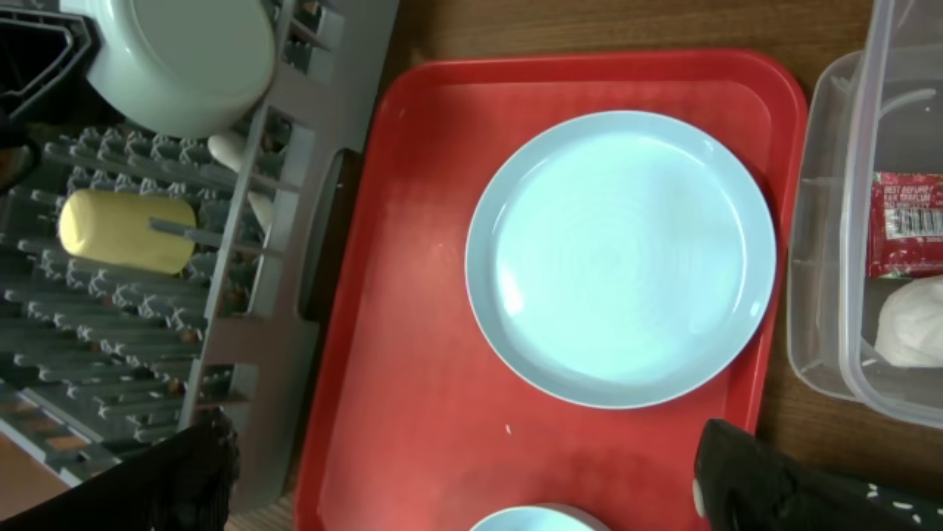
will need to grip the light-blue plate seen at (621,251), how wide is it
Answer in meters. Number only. 0.186
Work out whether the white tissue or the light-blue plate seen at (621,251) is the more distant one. light-blue plate
